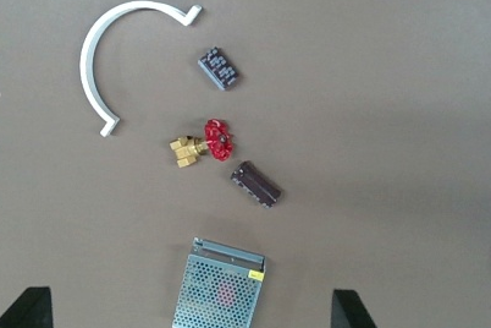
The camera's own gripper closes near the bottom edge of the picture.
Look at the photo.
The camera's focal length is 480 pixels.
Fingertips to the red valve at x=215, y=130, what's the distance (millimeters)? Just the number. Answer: 408
